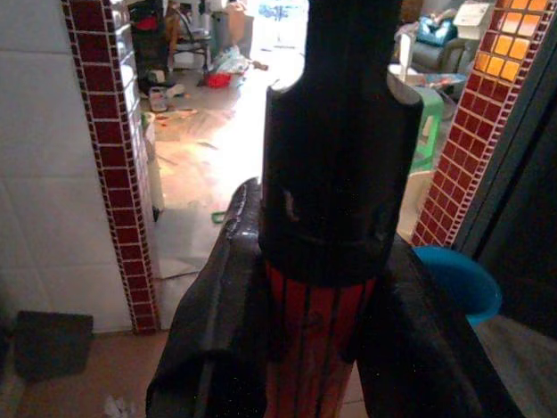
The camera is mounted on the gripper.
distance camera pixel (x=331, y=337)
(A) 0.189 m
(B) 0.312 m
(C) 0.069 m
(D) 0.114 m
C
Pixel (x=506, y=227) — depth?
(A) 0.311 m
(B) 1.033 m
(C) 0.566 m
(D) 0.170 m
B
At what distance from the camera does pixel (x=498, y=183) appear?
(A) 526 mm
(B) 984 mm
B
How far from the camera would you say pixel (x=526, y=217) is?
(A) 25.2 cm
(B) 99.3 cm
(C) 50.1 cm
B
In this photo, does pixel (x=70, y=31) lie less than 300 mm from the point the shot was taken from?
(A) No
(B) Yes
A
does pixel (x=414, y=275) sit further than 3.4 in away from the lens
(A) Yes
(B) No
B
